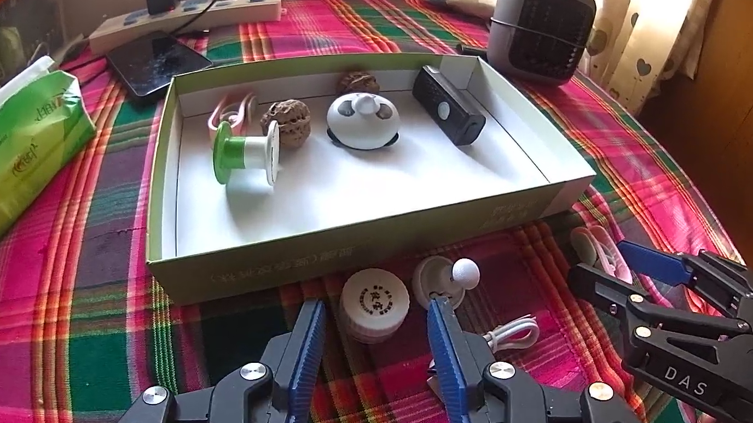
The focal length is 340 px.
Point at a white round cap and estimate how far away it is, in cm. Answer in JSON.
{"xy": [374, 301], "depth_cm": 12.6}
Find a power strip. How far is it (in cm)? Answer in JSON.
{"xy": [259, 5], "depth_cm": 31.7}
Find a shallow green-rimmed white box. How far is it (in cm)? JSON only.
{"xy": [341, 207], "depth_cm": 17.5}
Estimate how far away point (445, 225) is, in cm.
15.0
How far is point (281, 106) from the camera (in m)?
0.177
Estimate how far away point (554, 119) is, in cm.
28.7
